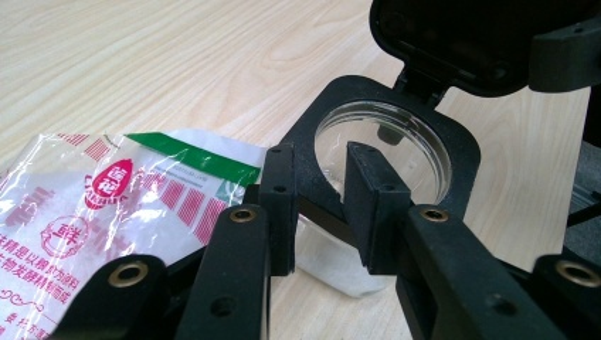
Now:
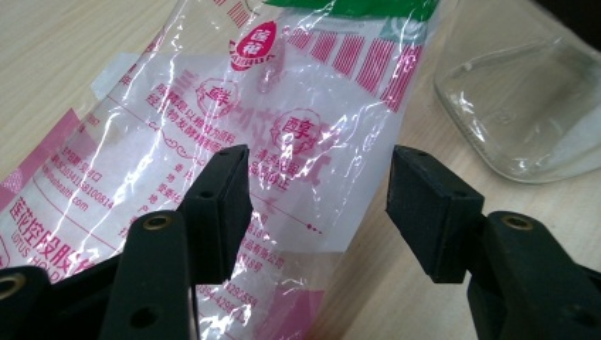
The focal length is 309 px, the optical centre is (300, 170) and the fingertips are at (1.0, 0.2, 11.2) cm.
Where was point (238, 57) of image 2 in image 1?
[93, 193]
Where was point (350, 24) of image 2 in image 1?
[197, 175]
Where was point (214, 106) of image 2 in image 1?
[62, 245]
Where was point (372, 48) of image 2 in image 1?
[208, 206]
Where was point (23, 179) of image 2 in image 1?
out of view
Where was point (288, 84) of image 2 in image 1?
[137, 227]
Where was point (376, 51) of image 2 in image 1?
[211, 209]
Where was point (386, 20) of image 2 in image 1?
[222, 181]
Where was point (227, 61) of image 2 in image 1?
[81, 193]
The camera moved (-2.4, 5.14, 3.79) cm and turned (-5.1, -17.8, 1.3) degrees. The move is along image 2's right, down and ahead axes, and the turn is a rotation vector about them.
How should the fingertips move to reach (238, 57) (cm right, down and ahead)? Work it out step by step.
In image 1: (93, 193)
Lens distortion: small
Corrected for the turn = (93, 193) rotated by (5.1, 17.8, -1.3) degrees = (212, 167)
Shift in y = 167 - 57 = 110 px
Pixels from centre = 167 - 170 = -3 px
Depth = (focal length × move down - pixels from centre × move ahead) / shift = (309 × 5.14 - (-3) × 3.79) / 110 = (1588.26 - (-11.37)) / 110 = 1599.63 / 110 = 14.5 cm
Right of the camera = (x - centre x) × depth / focal length = (238 - 300) × 14.5 / 309 = -2.9 cm
Down from the camera = (y - centre y) × depth / focal length = (57 - 170) × 14.5 / 309 = -5.3 cm
Offset = (right, down, depth) - fingertips = (-2.9, -5.3, 14.5) - (1.0, 0.2, 11.2) = (-3.9, -5.5, 3.3) cm
Between the fingers? no
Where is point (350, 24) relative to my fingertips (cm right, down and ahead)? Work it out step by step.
In image 1: (197, 175)
Lens distortion: small
Corrected for the turn = (197, 175) rotated by (5.1, 17.8, -1.3) degrees = (296, 149)
Shift in y = 149 - 24 = 125 px
Pixels from centre = 149 - 170 = -21 px
Depth = (focal length × move down - pixels from centre × move ahead) / shift = (309 × 5.14 - (-21) × 3.79) / 125 = (1588.26 - (-79.59)) / 125 = 1667.85 / 125 = 13.3 cm
Right of the camera = (x - centre x) × depth / focal length = (350 - 300) × 13.3 / 309 = 2.2 cm
Down from the camera = (y - centre y) × depth / focal length = (24 - 170) × 13.3 / 309 = -6.3 cm
Offset = (right, down, depth) - fingertips = (2.2, -6.3, 13.3) - (1.0, 0.2, 11.2) = (1.2, -6.5, 2.1) cm
Between the fingers? no
